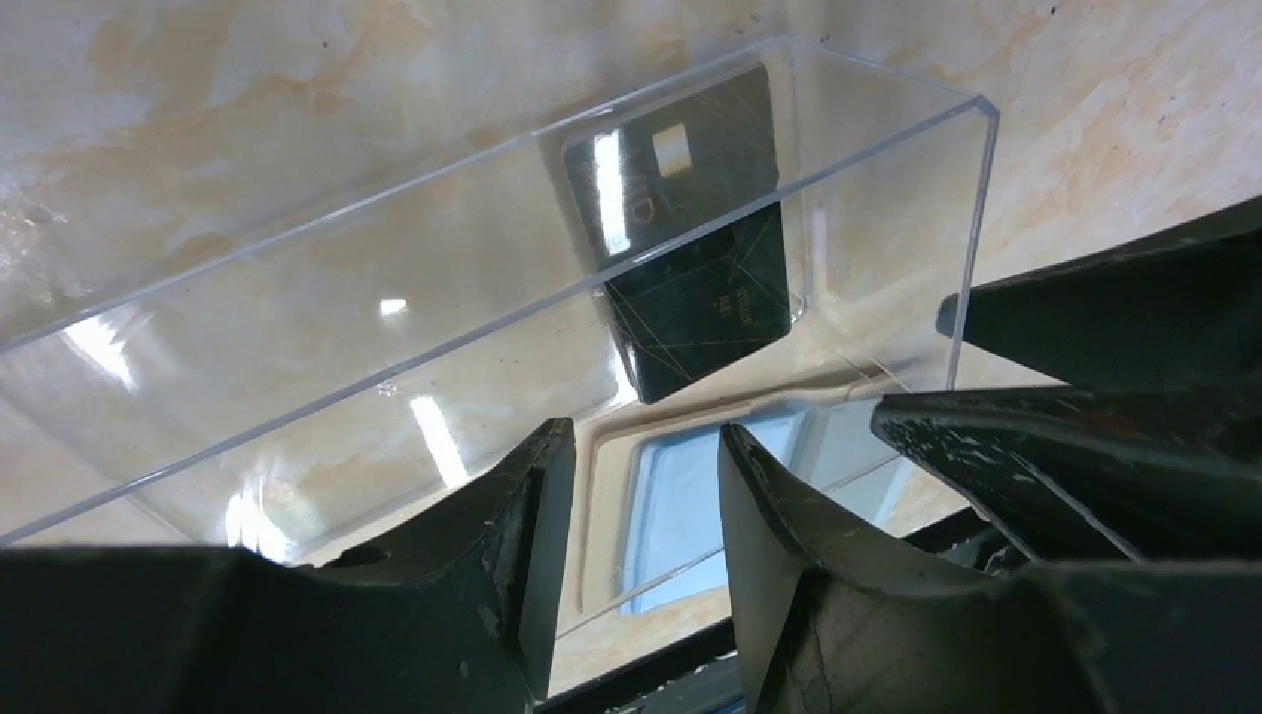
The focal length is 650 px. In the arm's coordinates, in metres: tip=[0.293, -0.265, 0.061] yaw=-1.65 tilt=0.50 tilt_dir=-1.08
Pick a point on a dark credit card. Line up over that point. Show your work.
Dark credit card: at (671, 167)
Where the gripper would land: (572, 339)
Error right in the picture ~ 0.028 m
Error up in the picture ~ 0.047 m
Picture right, in the arm's axes = (cos(yaw), sin(yaw)) = (cos(-1.65), sin(-1.65)) = (-0.079, -0.997)
Picture up, in the arm's axes = (-sin(yaw), cos(yaw)) = (0.997, -0.079)
Move = error right * picture right + error up * picture up = 0.028 * (-0.079, -0.997) + 0.047 * (0.997, -0.079) = (0.045, -0.032) m
Goal = tip + move = (0.293, -0.265) + (0.045, -0.032) = (0.338, -0.297) m
Length of the move = sqrt(0.045**2 + (-0.032)**2) = 0.055 m
Already lined up (within 0.02 m)? 0.055 >= 0.02, so no
